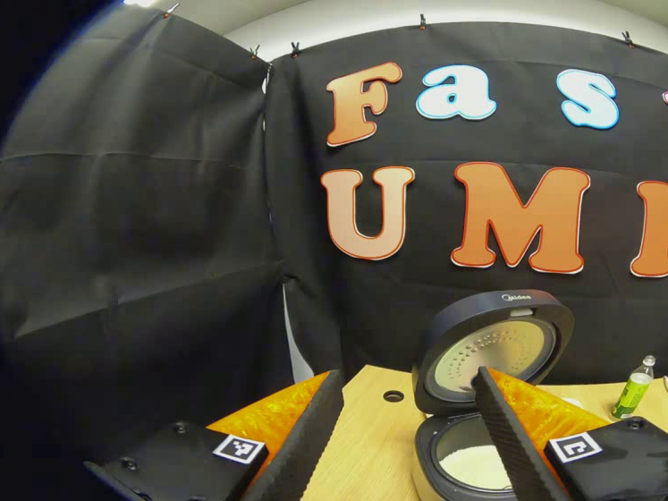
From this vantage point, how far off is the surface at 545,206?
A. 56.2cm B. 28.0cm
A. 56.2cm
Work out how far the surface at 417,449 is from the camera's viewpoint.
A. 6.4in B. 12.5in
B. 12.5in
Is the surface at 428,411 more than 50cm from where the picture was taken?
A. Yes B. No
B. No
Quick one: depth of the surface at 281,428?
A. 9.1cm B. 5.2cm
A. 9.1cm
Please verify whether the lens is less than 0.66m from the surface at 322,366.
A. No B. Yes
A. No
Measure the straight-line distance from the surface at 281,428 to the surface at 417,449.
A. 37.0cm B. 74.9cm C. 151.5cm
A. 37.0cm
